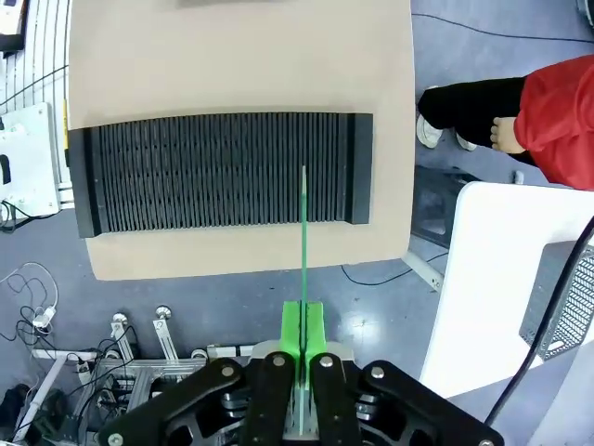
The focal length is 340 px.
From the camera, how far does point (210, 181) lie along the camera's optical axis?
1.658 feet

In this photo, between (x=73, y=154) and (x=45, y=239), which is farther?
(x=45, y=239)

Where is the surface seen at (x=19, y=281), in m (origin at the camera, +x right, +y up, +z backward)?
(-1.538, -0.271, -1.372)

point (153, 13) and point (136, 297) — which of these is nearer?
point (153, 13)

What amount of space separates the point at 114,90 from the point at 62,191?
30.5 centimetres

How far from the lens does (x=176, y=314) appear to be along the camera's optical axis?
5.129ft

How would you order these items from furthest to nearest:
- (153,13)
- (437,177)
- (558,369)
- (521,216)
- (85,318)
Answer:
(558,369), (85,318), (437,177), (521,216), (153,13)

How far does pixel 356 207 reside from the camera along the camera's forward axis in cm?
52.7

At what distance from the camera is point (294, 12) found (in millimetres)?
458

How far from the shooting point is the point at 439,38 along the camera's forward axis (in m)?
1.300

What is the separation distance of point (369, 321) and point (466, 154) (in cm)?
101.7

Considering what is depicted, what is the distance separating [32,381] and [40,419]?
0.287m

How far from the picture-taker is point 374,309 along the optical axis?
1.713 m

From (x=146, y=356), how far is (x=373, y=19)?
1.815 metres

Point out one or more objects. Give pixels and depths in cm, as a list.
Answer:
- rack (186, 183): 50.0 cm

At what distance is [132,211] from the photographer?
0.497 meters

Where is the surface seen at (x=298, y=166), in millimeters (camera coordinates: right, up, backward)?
(4, 103, -517)

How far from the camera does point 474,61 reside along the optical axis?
4.442 ft
